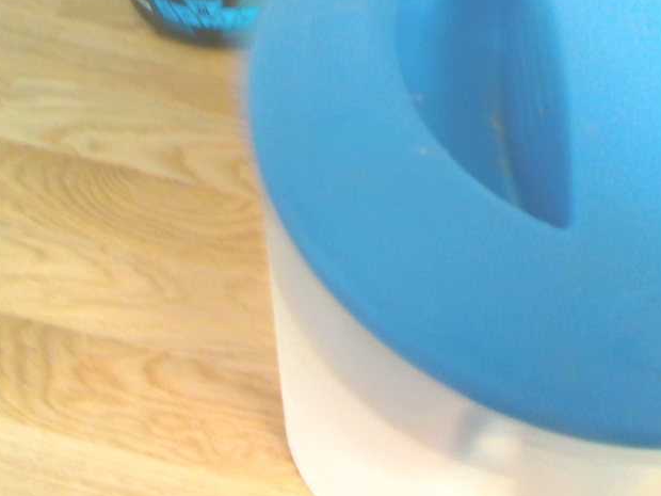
<question>From the camera, how far is the spot at pixel (239, 258)? In centimetres, please. Number only.</question>
<answer>35.9</answer>
<question>From the camera, how far is the spot at pixel (75, 47)? In centimetres, please. Number only.</question>
<answer>41.6</answer>
<question>From the camera, how far is the spot at pixel (200, 459)? In centimetres, please. Number only.</question>
<answer>31.1</answer>
<question>From the camera, how far is the spot at pixel (252, 380)? In centimetres, please. Number only.</question>
<answer>32.9</answer>
<question>From the camera, how far is the spot at pixel (2, 474)? In centimetres, please. Number only.</question>
<answer>30.3</answer>
<question>From the camera, how far is the spot at pixel (76, 477)? In centimetres, please. Number only.</question>
<answer>30.4</answer>
<question>How long would a straight line from the spot at pixel (2, 474) to the spot at pixel (252, 380) be? In centimetres, please. Number only.</question>
<answer>12.0</answer>
<question>What depth does the camera see the spot at pixel (223, 82) at? In centimetres, please. Number only.</question>
<answer>41.3</answer>
